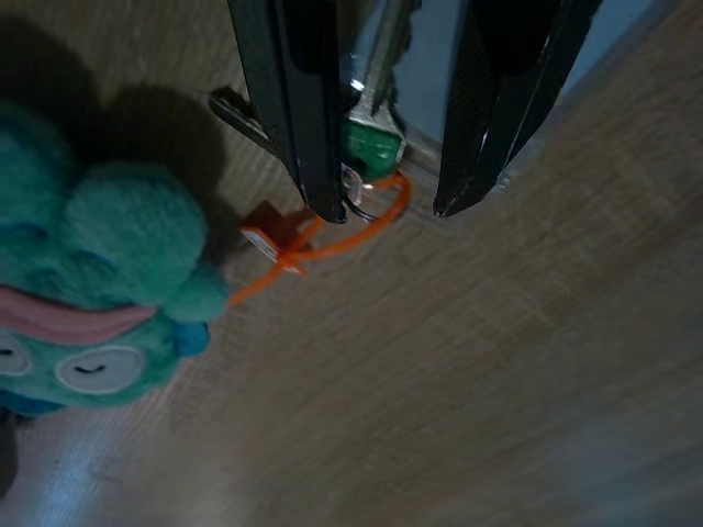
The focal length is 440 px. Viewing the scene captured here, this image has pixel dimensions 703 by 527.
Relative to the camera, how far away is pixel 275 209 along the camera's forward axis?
132 mm

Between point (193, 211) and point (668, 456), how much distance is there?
0.299 metres

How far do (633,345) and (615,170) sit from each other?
0.095m

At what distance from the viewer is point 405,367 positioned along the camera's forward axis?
0.194m

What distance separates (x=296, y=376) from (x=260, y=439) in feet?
0.220

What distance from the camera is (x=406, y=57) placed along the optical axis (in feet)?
0.332

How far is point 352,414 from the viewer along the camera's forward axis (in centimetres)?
22.2

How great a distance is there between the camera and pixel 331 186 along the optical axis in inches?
3.53

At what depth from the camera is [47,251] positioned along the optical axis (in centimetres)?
10.5

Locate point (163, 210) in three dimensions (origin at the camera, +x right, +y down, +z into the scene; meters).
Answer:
(-0.045, -0.014, 0.106)

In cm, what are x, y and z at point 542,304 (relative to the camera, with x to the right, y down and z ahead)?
(7.3, 1.4, 16.5)

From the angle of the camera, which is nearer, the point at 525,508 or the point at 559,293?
the point at 559,293

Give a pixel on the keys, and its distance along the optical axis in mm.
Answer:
(369, 147), 115 mm

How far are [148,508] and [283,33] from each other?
34.5 centimetres

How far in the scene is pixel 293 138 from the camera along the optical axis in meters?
0.079

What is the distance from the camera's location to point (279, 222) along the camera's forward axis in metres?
0.135

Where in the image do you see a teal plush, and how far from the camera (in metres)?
[93, 296], 0.114 metres

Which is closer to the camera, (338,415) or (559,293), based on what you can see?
(559,293)
